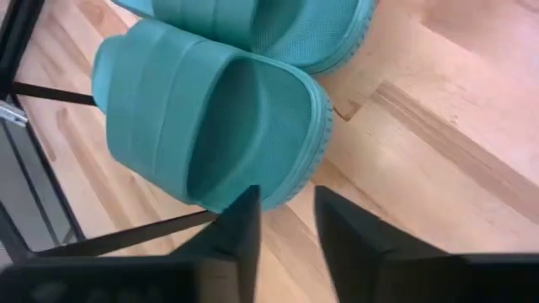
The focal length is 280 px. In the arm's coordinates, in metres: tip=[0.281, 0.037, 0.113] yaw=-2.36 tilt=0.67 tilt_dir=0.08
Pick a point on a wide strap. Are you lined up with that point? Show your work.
Wide strap: at (171, 64)
Going straight down, the gripper lands at: (361, 181)
Error right in the image ≈ -0.069 m
Error up in the image ≈ 0.065 m
Image right, in the arm's axes = (cos(yaw), sin(yaw)) = (cos(-2.36), sin(-2.36)) = (-0.710, -0.704)
Image up, in the arm's axes = (-sin(yaw), cos(yaw)) = (0.704, -0.710)
Move = error right × image right + error up × image up = -0.069 × (-0.710, -0.704) + 0.065 × (0.704, -0.710) = (0.095, 0.002) m
New position = tip + move = (0.281, 0.037) + (0.095, 0.002) = (0.376, 0.039) m
Length of the move = √(0.095² + 0.002²) = 0.095 m
Lined up (within 0.02 m)? 0.095 ≥ 0.02, so no
